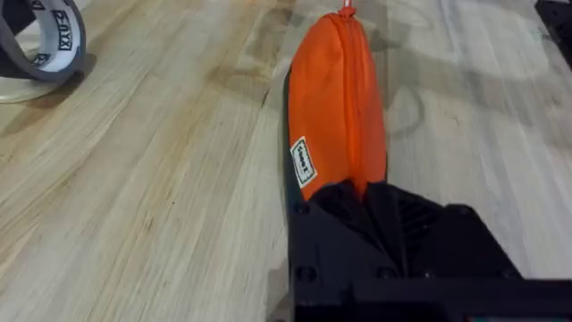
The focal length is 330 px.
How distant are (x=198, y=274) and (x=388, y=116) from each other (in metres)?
0.247

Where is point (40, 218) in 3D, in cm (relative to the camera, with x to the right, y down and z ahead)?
(-19.0, 4.3, 25.5)

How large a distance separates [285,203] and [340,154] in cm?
7.7

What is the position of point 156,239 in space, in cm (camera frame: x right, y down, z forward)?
(-9.8, 5.8, 25.1)

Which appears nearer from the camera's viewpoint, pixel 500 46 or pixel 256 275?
pixel 256 275

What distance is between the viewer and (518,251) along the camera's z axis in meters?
0.265

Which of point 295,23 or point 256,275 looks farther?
point 295,23

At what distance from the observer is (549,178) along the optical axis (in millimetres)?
314

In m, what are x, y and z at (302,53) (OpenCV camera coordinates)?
(0.018, -0.106, 0.310)

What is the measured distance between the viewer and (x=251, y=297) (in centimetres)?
23.0

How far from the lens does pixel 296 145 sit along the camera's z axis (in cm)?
26.1

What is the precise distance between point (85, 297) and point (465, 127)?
377 mm

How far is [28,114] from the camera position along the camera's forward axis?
318mm

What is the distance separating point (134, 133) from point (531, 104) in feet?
1.445

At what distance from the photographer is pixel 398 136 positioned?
0.335m

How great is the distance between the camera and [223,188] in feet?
0.927

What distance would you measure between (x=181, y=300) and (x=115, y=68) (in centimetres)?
27.7

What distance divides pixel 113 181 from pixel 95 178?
0.052 feet

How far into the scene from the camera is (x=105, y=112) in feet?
1.074

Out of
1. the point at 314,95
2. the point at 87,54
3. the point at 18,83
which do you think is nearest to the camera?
the point at 314,95

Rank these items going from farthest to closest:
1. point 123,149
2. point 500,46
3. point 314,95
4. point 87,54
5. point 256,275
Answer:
point 500,46, point 87,54, point 123,149, point 314,95, point 256,275

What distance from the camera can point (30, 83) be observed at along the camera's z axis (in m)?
0.336

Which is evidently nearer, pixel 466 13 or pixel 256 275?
pixel 256 275
